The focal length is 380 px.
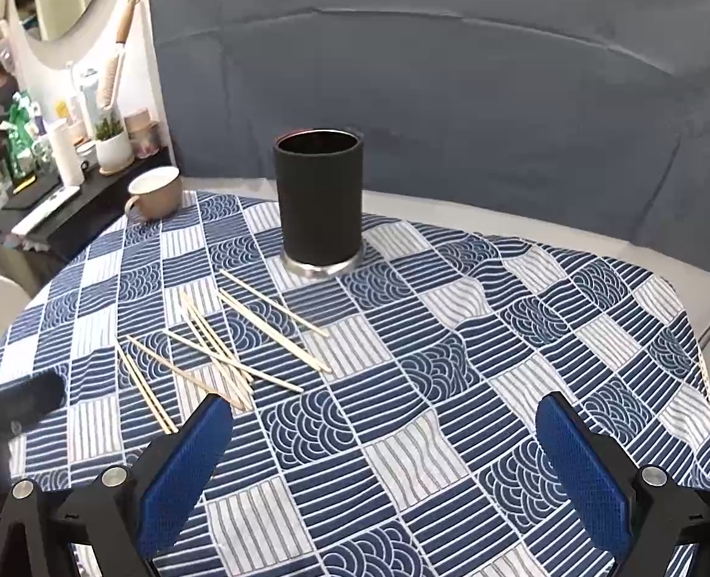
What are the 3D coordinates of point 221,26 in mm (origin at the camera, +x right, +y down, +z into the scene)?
(-239, -452, 510)

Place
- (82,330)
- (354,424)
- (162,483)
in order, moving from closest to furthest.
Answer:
(162,483) → (354,424) → (82,330)

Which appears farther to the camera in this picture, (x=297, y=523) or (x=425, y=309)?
(x=425, y=309)

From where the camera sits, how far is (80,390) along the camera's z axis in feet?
1.125

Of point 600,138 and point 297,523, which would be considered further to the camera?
point 600,138

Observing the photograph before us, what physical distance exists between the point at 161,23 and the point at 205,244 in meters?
0.472

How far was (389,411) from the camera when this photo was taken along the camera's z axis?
338 millimetres

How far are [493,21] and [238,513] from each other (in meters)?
0.634

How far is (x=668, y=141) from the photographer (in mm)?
394

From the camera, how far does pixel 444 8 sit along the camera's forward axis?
0.406 metres

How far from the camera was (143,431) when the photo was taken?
12.43 inches

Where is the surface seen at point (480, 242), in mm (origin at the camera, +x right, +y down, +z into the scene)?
(182, -67, 526)

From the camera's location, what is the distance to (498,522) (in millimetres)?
251

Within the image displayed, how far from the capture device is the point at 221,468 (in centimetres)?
29.4

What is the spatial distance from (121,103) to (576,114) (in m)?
0.916

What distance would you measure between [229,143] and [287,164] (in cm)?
33.8

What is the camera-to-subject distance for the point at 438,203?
2.023ft

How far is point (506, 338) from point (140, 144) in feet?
2.530

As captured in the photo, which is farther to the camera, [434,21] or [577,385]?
[434,21]

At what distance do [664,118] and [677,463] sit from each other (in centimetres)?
47.2

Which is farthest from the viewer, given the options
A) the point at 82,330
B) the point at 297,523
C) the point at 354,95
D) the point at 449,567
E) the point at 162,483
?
the point at 354,95

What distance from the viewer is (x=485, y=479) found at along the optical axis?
0.283m

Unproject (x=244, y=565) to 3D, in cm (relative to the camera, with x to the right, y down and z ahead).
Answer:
(-9.0, 21.6, 22.9)
